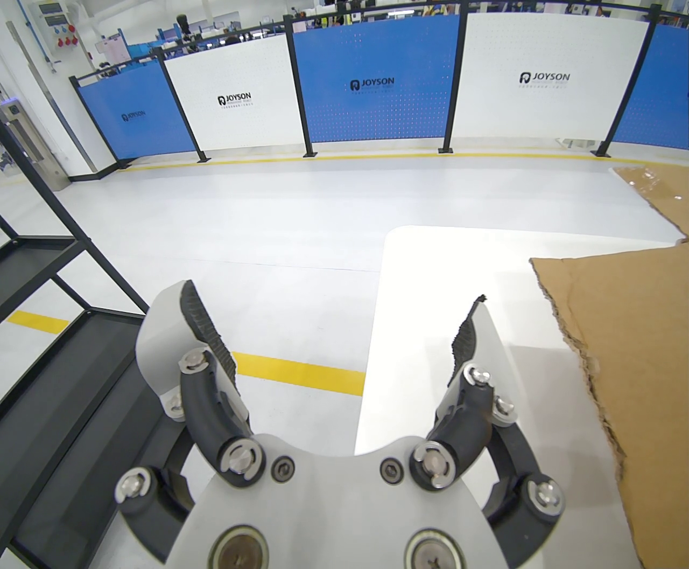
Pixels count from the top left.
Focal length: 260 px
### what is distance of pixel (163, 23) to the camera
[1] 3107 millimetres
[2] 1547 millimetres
1

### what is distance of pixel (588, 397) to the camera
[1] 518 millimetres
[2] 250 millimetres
2

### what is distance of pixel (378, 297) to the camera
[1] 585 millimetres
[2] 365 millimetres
2

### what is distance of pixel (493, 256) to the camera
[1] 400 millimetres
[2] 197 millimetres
1

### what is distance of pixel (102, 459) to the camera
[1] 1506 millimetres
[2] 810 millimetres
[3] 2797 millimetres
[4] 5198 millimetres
2

